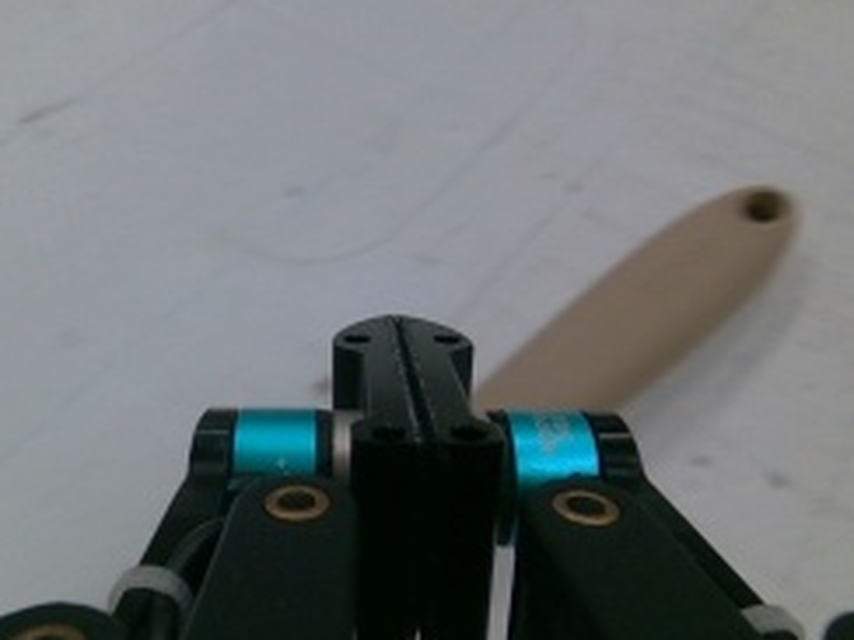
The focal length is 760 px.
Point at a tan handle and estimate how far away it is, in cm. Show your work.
Position in the image: (645, 316)
Opposite edges: (610, 275), (677, 355)
Span in pixels = sqrt((677 - 610)^2 + (355 - 275)^2) = 104 px
Real span: about 2.3 cm
Depth = focal length * real span / span in pixels = 760 * 2.3 / 104 = 16.8 cm
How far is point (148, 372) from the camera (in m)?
0.156
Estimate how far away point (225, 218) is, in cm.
18.2
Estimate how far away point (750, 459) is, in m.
0.144
